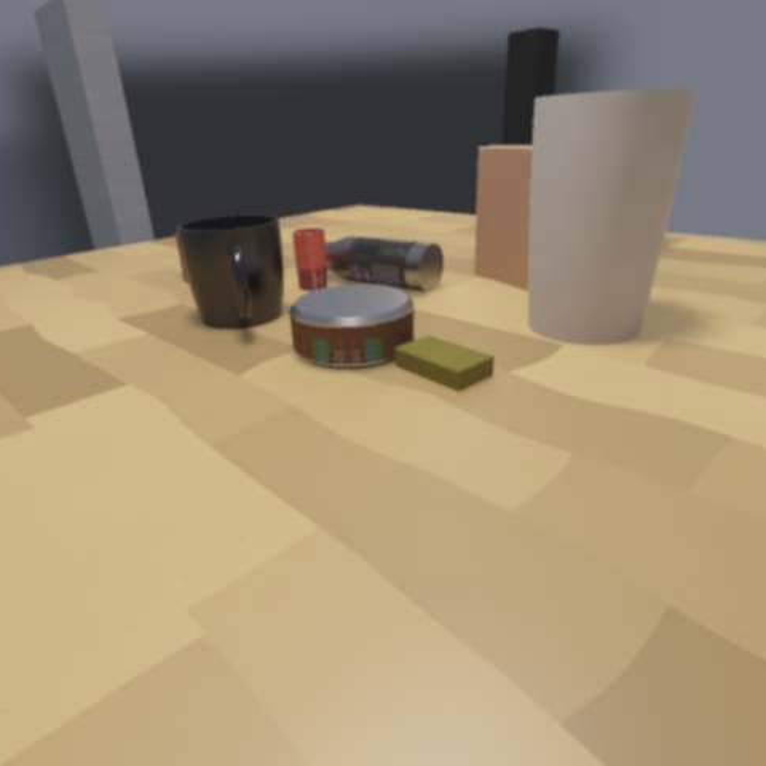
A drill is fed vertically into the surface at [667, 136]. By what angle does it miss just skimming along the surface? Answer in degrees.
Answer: 2
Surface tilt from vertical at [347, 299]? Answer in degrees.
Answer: 90
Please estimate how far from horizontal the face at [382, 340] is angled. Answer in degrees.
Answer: 90
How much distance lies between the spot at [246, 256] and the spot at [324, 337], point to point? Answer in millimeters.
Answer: 113
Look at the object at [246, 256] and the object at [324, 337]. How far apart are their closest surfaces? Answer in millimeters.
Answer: 32
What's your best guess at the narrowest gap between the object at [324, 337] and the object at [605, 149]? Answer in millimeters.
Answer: 86
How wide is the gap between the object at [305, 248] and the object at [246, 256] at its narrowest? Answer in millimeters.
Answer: 44
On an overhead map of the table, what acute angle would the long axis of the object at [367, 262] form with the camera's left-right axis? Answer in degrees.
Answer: 35
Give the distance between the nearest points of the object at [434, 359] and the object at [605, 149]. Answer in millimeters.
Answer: 75
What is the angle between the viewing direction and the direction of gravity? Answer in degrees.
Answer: 65
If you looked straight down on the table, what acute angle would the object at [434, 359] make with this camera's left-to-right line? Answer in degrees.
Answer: 48
